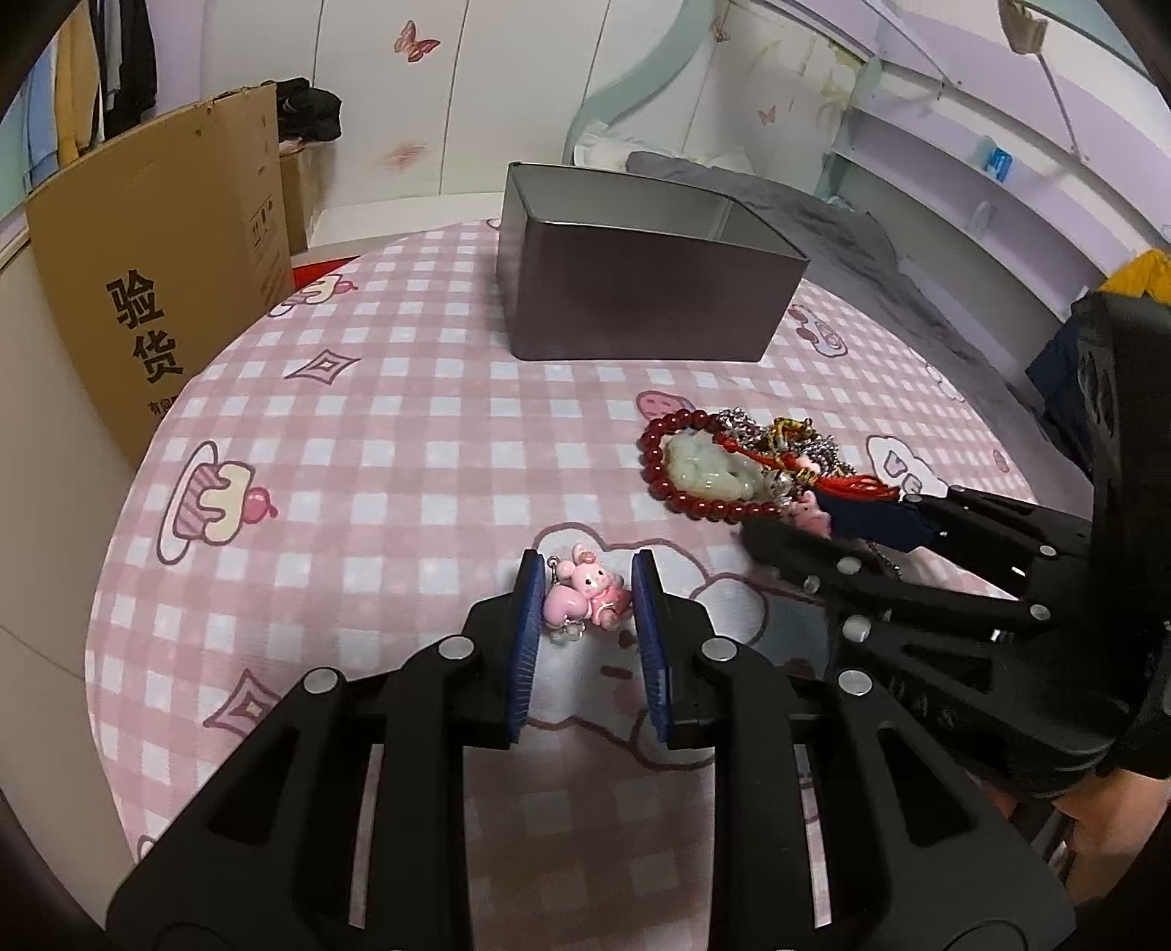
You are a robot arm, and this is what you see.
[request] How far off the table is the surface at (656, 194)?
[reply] 5.8 centimeters
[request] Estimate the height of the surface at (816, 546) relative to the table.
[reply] 2.8 centimeters
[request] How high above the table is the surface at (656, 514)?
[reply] 0.0 centimeters
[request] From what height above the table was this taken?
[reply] 12.7 centimeters
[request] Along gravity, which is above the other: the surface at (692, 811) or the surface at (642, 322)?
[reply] the surface at (642, 322)
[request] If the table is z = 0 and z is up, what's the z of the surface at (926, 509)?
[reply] 3.9 centimeters
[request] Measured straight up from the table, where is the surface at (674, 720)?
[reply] 5.4 centimeters
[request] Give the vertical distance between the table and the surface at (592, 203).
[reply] 4.6 centimeters
